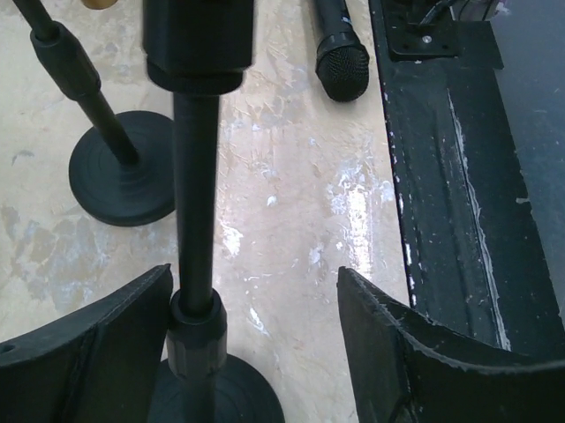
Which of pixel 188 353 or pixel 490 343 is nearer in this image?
pixel 188 353

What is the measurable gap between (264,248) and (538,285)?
0.22 m

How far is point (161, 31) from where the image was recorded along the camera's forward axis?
2.87 inches

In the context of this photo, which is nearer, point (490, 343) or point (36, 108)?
point (490, 343)

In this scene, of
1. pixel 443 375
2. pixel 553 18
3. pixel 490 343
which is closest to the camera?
pixel 443 375

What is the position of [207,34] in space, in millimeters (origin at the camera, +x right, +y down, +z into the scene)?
(-15, -34, 73)

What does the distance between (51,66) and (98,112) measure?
4.8cm

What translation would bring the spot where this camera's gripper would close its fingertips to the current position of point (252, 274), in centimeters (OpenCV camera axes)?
(-1.4, 2.5, 15.4)

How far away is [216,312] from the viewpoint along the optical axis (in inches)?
5.00

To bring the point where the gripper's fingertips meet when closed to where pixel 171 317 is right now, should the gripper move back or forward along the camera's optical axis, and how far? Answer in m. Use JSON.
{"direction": "back", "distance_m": 0.023}

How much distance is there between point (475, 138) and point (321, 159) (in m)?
0.14

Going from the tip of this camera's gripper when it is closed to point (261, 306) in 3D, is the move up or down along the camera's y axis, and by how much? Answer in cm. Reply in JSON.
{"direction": "down", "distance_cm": 4.8}

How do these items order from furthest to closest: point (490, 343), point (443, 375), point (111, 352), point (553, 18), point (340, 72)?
point (553, 18)
point (340, 72)
point (490, 343)
point (111, 352)
point (443, 375)

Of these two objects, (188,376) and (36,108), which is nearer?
(188,376)

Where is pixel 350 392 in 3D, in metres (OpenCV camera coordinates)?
(0.048, 0.130, 0.271)

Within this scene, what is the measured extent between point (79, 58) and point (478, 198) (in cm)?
31.4

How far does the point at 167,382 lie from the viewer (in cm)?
25.8

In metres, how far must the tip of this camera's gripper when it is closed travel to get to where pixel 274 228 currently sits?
0.17

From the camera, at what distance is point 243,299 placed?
0.29 metres

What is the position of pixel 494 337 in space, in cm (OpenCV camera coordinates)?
(15.9, 9.5, 28.4)

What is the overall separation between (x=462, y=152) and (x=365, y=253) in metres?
0.13

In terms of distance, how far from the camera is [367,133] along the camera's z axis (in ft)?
1.17

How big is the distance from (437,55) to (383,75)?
58 millimetres

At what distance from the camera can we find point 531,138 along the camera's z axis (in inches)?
13.84

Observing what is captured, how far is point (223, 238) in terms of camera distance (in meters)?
0.31

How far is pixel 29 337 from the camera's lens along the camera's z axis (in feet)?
0.27

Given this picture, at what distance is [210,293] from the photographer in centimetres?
12.3
